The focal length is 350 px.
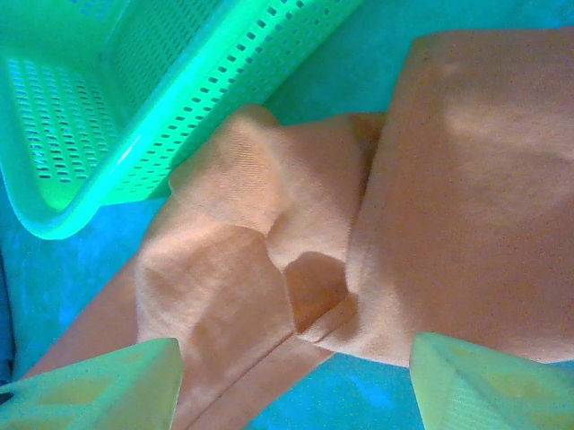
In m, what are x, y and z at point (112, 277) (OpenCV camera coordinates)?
(-0.158, 0.055, 0.310)

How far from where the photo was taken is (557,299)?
0.14 m

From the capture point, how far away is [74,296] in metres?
0.37

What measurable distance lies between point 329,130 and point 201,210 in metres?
0.09

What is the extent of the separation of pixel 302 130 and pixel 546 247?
0.394 ft

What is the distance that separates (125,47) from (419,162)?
1.042 feet

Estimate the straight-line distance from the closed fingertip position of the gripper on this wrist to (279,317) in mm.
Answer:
136

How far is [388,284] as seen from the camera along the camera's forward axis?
156 millimetres

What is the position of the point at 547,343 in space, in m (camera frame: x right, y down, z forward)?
(0.105, 0.052, 0.141)

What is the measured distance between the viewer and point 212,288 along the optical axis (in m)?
0.24

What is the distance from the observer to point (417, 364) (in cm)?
8.9

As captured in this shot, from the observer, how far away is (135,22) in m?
0.33

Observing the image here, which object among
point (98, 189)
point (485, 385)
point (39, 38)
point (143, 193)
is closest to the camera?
point (485, 385)

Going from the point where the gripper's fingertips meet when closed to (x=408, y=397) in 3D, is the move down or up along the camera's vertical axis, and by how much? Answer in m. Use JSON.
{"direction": "down", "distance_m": 0.061}

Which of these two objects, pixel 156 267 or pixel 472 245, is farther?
pixel 156 267

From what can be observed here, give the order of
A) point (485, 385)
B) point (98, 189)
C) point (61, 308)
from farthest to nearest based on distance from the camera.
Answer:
point (61, 308), point (98, 189), point (485, 385)

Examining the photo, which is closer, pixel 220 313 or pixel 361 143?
pixel 361 143

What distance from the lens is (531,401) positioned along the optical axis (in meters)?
0.06

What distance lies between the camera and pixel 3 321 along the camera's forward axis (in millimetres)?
442

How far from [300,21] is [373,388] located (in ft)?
0.67

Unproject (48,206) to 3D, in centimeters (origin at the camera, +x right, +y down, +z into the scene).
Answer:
(-15.6, -0.6, 22.3)

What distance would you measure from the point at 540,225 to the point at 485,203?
23mm

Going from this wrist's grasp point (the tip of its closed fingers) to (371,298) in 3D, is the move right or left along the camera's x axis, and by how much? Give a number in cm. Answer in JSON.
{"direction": "right", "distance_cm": 3.6}

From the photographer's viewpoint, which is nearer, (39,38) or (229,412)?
(229,412)

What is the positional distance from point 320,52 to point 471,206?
0.448ft

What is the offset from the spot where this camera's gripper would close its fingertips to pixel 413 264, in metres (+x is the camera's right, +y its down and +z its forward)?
(0.054, -0.014, 0.064)

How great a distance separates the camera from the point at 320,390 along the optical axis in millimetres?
213
